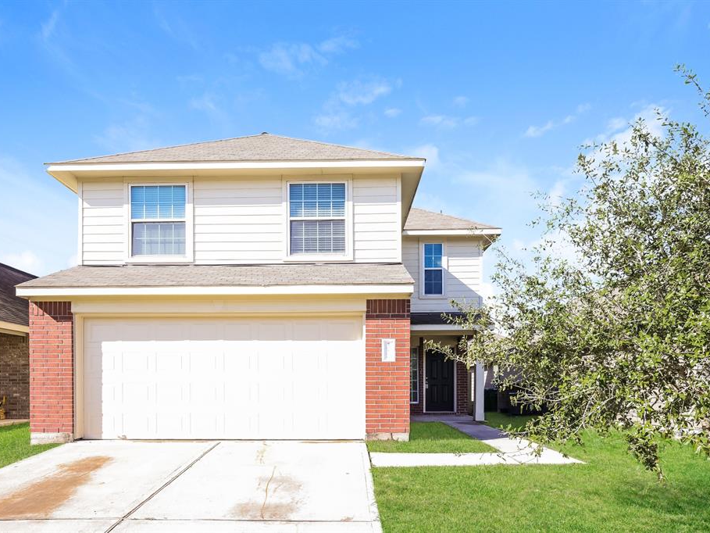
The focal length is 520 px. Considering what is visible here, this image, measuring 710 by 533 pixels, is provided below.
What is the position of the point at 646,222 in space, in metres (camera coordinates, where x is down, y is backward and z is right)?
(-0.39, -4.64, 2.54)

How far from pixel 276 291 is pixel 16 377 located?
30.9ft

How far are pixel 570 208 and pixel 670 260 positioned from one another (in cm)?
140

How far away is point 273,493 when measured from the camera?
6.39m

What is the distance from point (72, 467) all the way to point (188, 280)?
3501 mm

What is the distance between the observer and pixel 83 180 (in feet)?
34.5

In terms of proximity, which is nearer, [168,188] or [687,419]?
[687,419]

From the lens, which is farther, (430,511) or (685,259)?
(430,511)

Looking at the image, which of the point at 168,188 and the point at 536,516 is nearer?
the point at 536,516

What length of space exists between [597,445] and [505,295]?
208 inches

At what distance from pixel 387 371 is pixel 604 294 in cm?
536

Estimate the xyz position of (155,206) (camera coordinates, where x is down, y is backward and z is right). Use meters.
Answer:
(-1.22, -10.55, -4.08)

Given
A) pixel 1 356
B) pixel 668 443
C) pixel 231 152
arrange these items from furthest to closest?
1. pixel 1 356
2. pixel 231 152
3. pixel 668 443

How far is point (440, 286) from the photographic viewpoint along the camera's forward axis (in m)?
14.9

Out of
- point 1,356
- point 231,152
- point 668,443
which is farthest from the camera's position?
point 1,356

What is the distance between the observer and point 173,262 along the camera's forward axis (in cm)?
1042

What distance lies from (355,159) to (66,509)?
7360mm

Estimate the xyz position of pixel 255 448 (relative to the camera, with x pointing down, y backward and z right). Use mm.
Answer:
(3110, -8878, -1707)

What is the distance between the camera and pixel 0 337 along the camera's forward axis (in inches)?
544

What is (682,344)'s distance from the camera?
3.65 meters

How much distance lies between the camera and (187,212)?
10.5m

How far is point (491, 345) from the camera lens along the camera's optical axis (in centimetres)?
637

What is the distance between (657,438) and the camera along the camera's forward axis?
13.5 feet
